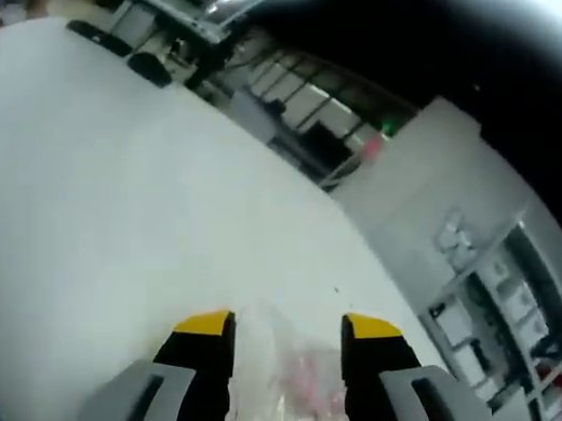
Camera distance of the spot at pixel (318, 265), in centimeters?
Roughly 33.3 centimeters
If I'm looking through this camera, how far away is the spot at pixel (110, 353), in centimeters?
Roughly 6.6 centimeters
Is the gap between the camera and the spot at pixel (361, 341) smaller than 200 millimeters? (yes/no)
Yes
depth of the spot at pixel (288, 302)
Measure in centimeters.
Roughly 20.6 centimeters
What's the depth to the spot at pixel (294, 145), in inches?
Roughly 85.2 inches
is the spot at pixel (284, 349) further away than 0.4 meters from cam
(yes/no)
No
